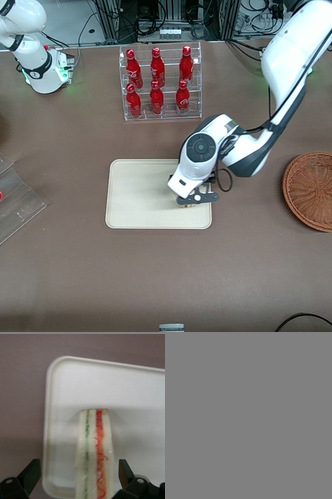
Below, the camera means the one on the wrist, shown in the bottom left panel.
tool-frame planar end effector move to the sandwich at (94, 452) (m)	0.017 right and 0.003 up
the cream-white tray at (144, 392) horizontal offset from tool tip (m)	0.108 right
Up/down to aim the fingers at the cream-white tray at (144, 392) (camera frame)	up
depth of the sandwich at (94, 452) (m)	0.179
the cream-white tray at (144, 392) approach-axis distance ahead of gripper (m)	0.084
